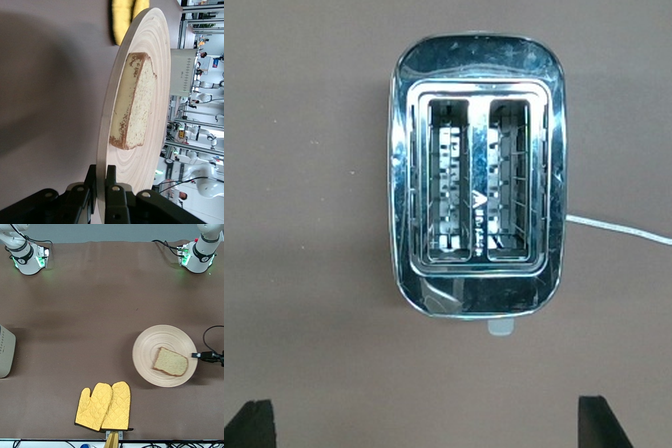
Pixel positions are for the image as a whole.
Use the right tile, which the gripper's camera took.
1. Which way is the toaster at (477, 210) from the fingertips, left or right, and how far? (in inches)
1.1 inches to the right.
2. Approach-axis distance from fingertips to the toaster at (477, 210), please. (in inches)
Roughly 11.6 inches ahead of the tips.
